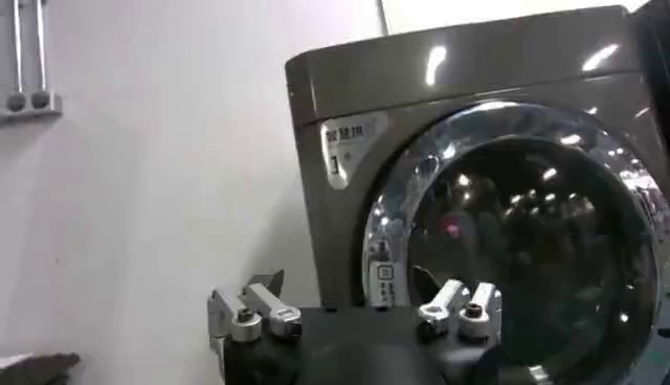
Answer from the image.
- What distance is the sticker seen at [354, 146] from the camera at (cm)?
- Maybe 59.5cm.
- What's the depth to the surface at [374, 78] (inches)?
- The depth is 23.9in.
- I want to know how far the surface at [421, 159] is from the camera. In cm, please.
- I'd say 57.8cm.
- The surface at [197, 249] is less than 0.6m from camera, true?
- no
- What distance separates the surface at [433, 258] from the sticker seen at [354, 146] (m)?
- My estimate is 0.245m.
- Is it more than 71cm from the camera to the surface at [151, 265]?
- yes
